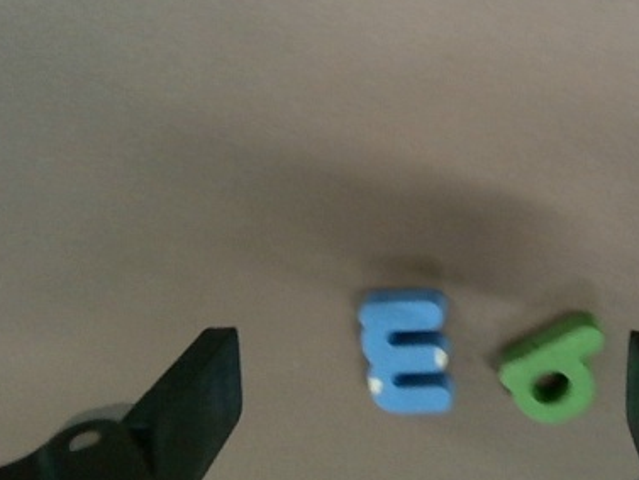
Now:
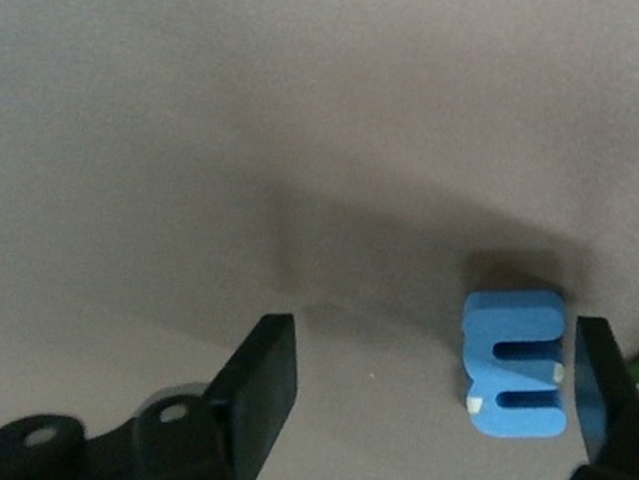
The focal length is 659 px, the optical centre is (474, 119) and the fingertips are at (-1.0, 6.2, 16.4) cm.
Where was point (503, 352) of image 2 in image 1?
[395, 340]
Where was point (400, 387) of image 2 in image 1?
[314, 369]
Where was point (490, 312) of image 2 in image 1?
[384, 306]
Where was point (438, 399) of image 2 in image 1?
[343, 379]
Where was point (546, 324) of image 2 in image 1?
[430, 316]
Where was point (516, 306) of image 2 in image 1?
[405, 300]
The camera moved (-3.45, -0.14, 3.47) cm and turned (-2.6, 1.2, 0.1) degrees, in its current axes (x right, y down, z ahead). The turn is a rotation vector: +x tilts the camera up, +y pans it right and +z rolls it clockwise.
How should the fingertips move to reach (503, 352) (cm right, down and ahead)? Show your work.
Match in image 1: (395, 340)
Lens distortion: small
Corrected for the turn = (395, 340) rotated by (2.6, -1.2, -0.1) degrees = (383, 308)
Shift in x = 383 - 503 = -120 px
Pixels from centre = 383 - 474 = -91 px
Depth = (focal length × move right - pixels from centre × move ahead) / shift = (659 × (-3.45) - (-91) × 3.47) / (-120) = (-2273.55 - (-315.77)) / (-120) = -1957.78 / (-120) = 16.3 cm
Right of the camera = (x - centre x) × depth / focal length = (503 - 474) × 16.3 / 659 = 0.7 cm
Down from the camera = (y - centre y) × depth / focal length = (352 - 119) × 16.3 / 659 = 5.8 cm
From the fingertips = (right, down, depth) - fingertips = (0.7, 5.8, 16.3) - (-1.0, 6.2, 16.4) = (1.7, -0.4, -0.1) cm
Between the fingers? yes
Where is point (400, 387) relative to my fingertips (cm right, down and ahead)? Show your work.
Match in image 1: (314, 369)
Lens distortion: small
Corrected for the turn = (314, 369) rotated by (2.6, -1.2, -0.1) degrees = (302, 337)
Shift in x = 302 - 400 = -98 px
Pixels from centre = 302 - 474 = -172 px
Depth = (focal length × move right - pixels from centre × move ahead) / shift = (659 × (-3.45) - (-172) × 3.47) / (-98) = (-2273.55 - (-596.84)) / (-98) = -1676.71 / (-98) = 17.1 cm
Right of the camera = (x - centre x) × depth / focal length = (400 - 474) × 17.1 / 659 = -1.9 cm
Down from the camera = (y - centre y) × depth / focal length = (387 - 119) × 17.1 / 659 = 7.0 cm
From the fingertips = (right, down, depth) - fingertips = (-1.9, 7.0, 17.1) - (-1.0, 6.2, 16.4) = (-0.9, 0.8, 0.7) cm
Between the fingers? maybe
